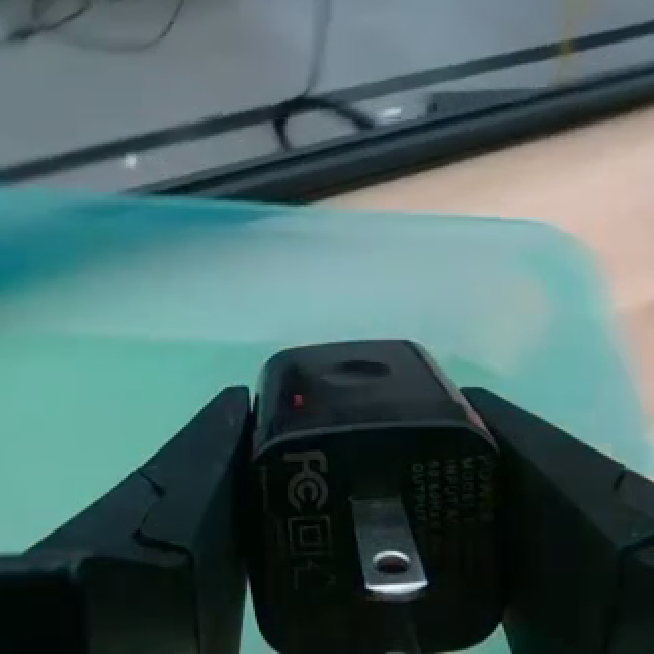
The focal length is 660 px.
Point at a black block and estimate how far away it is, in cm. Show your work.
Location: (369, 493)
Edges: (254, 497), (495, 497)
Apparent size = 495 − 254 = 241 px
Actual size ≈ 2.9 cm
Distance = focal length × actual size ÷ apparent size = 660 × 2.9 ÷ 241 = 7.9 cm
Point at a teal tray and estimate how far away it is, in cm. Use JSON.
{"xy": [47, 333], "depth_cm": 26.2}
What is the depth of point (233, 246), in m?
0.238
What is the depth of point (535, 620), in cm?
7.6
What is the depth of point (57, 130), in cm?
166.9
